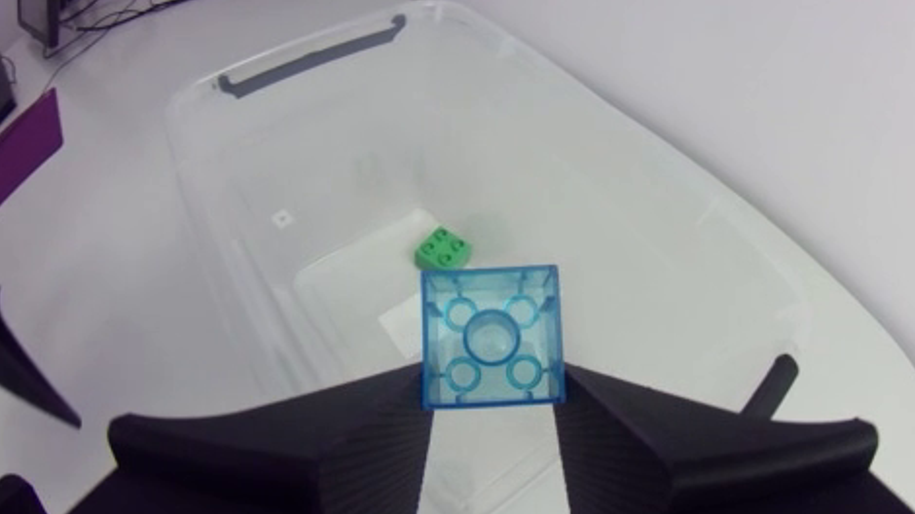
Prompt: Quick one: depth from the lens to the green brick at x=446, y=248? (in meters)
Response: 0.33 m

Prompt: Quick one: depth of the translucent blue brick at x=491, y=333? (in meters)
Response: 0.10 m

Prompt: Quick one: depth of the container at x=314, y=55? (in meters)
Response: 0.22 m

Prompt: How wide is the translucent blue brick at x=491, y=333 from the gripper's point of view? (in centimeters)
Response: 3 cm

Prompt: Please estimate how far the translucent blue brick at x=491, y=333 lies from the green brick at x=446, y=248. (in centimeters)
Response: 23 cm

